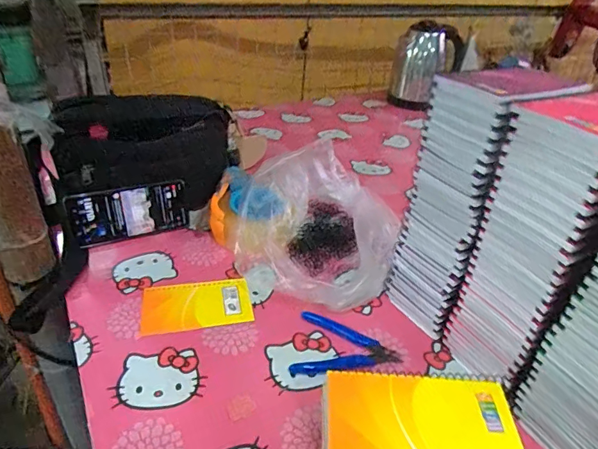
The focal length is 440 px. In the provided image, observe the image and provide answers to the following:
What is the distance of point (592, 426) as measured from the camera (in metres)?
0.37

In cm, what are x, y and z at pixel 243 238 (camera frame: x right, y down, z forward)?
(-7.4, 1.9, 59.4)

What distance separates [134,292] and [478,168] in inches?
16.99

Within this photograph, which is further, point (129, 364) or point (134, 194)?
point (134, 194)

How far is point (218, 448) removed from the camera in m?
0.40

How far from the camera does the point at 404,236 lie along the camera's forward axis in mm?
534

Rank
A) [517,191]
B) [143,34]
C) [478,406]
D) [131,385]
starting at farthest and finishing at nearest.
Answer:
[143,34], [131,385], [517,191], [478,406]

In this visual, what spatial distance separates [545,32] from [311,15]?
3.229 ft

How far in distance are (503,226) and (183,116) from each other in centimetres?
47.1

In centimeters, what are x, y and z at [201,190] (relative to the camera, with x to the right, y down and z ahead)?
(-16.1, -5.6, 72.6)

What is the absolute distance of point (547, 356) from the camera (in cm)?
39.2

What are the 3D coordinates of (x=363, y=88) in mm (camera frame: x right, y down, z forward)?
(220, -461, 1488)

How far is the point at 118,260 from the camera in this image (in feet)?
2.03

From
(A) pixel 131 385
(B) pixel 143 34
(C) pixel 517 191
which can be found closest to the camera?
(C) pixel 517 191

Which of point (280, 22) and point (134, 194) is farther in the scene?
point (280, 22)

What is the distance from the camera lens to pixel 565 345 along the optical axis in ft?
1.23

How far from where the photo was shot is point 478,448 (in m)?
0.29

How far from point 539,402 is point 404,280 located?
0.647 feet

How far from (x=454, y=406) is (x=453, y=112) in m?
0.27

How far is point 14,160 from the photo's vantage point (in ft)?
1.62

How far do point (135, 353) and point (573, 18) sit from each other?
1.92m

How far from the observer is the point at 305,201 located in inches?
26.68

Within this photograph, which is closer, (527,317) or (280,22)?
(527,317)
